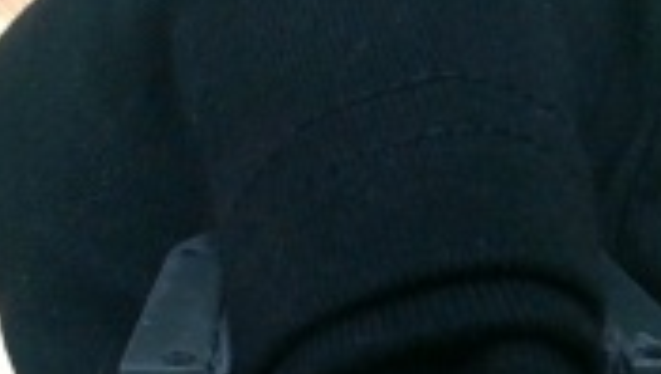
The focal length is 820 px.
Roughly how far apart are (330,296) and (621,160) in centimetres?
5.8

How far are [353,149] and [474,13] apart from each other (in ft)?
0.07

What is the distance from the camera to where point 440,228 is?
0.249 feet

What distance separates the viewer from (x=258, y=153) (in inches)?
3.41

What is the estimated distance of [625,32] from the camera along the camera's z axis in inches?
4.41

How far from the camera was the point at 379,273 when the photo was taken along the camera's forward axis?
0.07 meters

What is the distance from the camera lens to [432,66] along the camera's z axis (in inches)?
3.33

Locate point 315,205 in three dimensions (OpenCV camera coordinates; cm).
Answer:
(-0.2, 0.2, 8.1)

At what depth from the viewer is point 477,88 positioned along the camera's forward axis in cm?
8.4

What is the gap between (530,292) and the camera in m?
0.07

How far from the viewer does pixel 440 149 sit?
80mm

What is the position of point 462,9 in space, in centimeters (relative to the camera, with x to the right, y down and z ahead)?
(1.4, -1.9, 8.8)

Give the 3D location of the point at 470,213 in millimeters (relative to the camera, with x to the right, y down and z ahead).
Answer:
(13, 3, 76)

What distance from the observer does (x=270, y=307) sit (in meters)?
0.08
